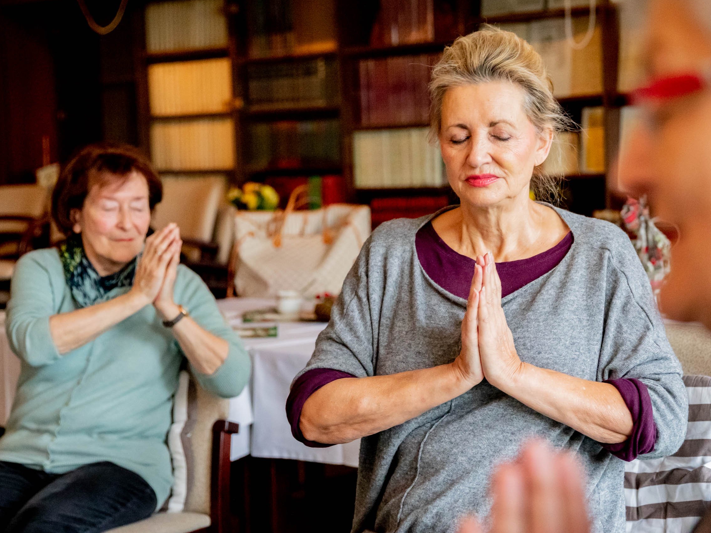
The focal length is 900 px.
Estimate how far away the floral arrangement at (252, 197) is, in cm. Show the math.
Edge pixels: (226, 195), (278, 196)
Physical size ~ 25.8 cm
Size in pixels = sqrt((278 - 226)**2 + (196 - 195)**2) = 52 px
Depth = focal length * physical size / size in pixels = 900 * 25.8 / 52 = 446.5 cm
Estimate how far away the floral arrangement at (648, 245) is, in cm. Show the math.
Edge pixels: (629, 197), (665, 276)
Physical size ~ 23.4 cm
Size in pixels = sqrt((665 - 629)**2 + (276 - 197)**2) = 87 px
Depth = focal length * physical size / size in pixels = 900 * 23.4 / 87 = 242.1 cm
